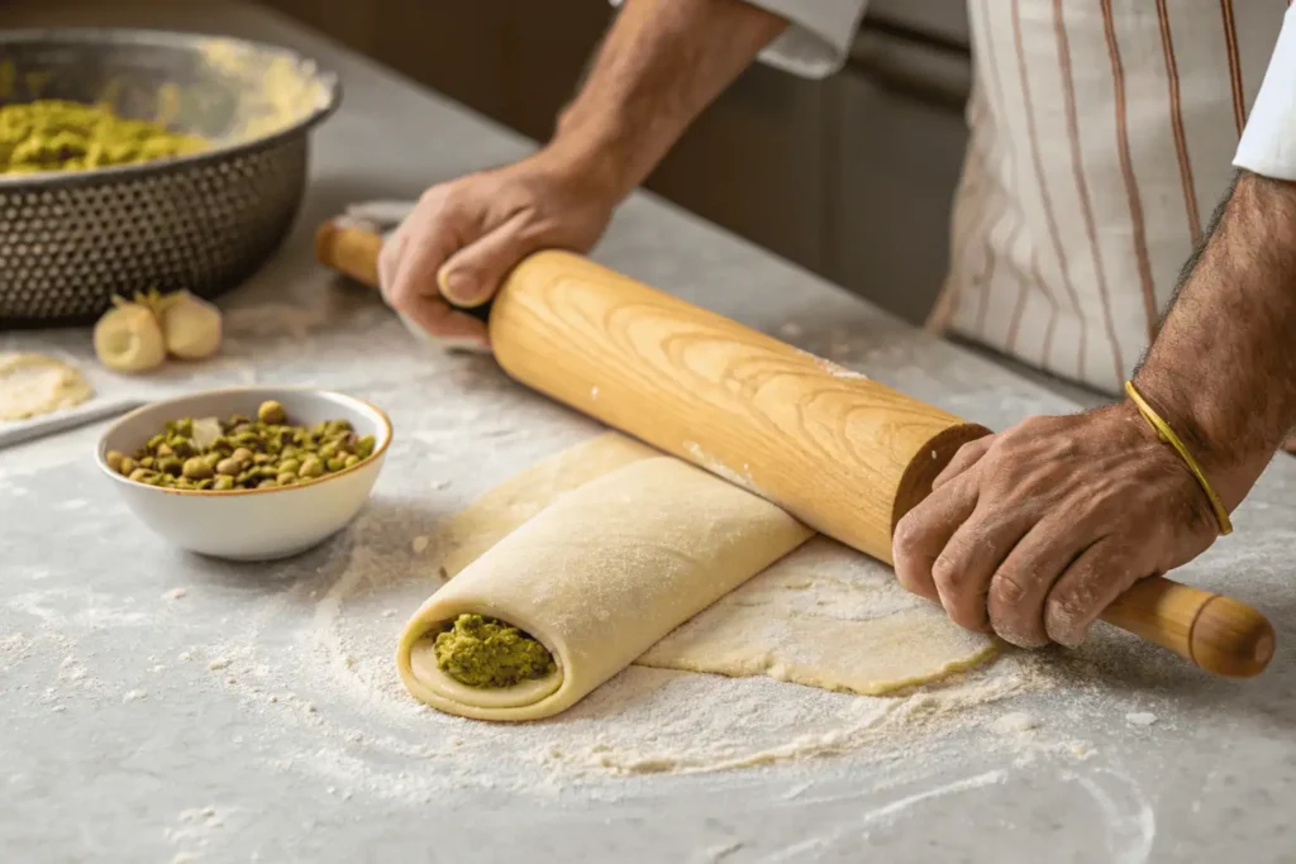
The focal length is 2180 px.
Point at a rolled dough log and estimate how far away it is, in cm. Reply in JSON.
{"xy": [599, 582], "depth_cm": 87.2}
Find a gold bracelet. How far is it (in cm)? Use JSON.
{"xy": [1182, 453], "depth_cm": 84.0}
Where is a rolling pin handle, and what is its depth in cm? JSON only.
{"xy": [362, 257], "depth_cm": 119.0}
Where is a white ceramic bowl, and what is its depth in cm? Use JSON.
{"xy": [251, 506], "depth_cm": 90.4}
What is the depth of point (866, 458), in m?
0.918
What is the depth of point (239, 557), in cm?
93.2
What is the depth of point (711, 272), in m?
1.248
